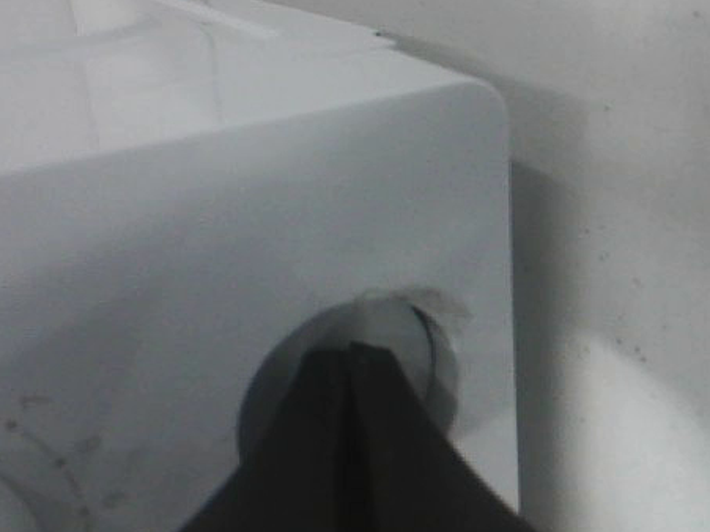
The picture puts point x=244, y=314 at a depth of one hundred four millimetres.
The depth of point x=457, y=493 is eighty-one millimetres.
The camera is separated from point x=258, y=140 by ninety-seven millimetres.
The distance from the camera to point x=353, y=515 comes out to one hundred one millimetres.
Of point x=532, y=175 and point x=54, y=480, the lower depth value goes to point x=54, y=480.
